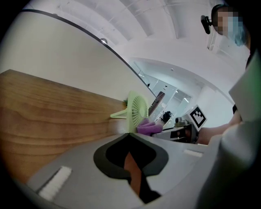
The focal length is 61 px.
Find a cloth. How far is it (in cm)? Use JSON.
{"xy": [149, 127], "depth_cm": 15.8}
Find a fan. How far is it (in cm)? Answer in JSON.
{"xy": [137, 111], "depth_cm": 19.2}
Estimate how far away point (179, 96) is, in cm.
284.2
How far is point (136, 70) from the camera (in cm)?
370.5
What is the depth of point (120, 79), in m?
0.41
